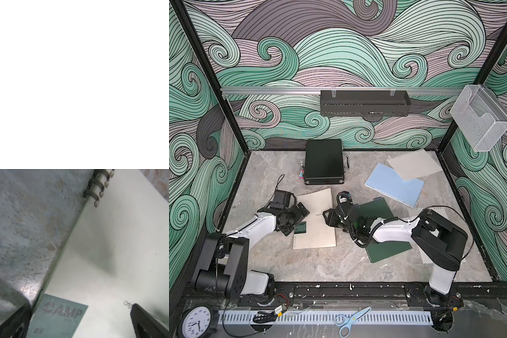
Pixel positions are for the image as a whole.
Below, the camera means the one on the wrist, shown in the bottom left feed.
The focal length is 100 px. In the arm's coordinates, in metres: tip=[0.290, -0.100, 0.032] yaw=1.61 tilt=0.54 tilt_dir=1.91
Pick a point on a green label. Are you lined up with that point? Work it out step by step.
Green label: at (60, 315)
Where the gripper would land: (73, 295)
Error right in the image ≈ -0.015 m
Error up in the image ≈ -0.019 m
Image right, in the arm's axes = (cos(yaw), sin(yaw)) = (cos(1.61), sin(1.61)) = (-0.039, 0.999)
Image up, in the arm's axes = (-sin(yaw), cos(yaw)) = (-0.999, -0.039)
Move = error right * image right + error up * image up = -0.015 * (-0.039, 0.999) + (-0.019) * (-0.999, -0.039) = (0.020, -0.014) m
Target = tip + move = (0.290, -0.100) + (0.020, -0.014) = (0.310, -0.114) m
Distance to move = sqrt(0.020^2 + (-0.014)^2) = 0.024 m
Lined up (within 0.02 m)? 0.024 >= 0.02, so no
